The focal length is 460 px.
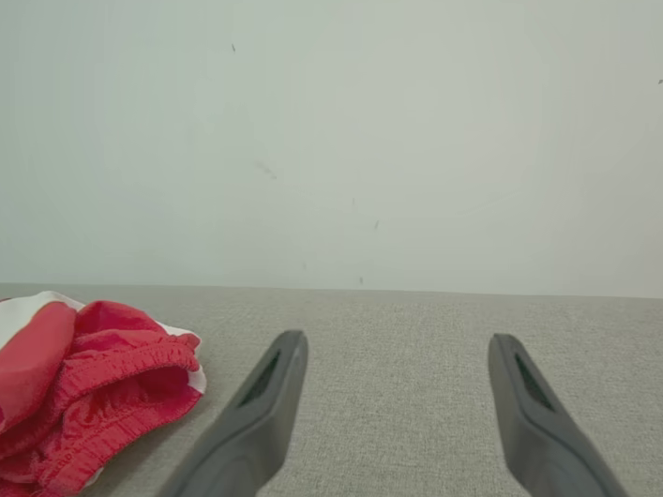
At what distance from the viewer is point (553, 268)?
65.1cm

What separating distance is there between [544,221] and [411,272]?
8.32 inches

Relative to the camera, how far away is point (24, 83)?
0.740m

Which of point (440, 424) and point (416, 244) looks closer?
point (440, 424)

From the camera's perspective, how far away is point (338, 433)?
255 millimetres

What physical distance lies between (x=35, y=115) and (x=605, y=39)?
0.802 metres

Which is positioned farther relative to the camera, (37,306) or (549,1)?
(549,1)

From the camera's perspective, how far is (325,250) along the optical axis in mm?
728

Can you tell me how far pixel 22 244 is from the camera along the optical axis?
33.50 inches

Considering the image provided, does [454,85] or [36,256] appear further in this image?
[36,256]

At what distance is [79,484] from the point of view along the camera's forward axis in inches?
8.50

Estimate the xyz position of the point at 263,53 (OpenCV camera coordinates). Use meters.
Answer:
(-0.089, -0.255, 0.642)

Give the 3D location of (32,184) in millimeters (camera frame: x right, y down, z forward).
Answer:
(-470, -99, 801)

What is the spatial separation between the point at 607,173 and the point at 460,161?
19.9 cm

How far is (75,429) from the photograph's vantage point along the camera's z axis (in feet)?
0.750

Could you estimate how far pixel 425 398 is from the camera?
278 millimetres

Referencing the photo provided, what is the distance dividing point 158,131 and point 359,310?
0.470 metres
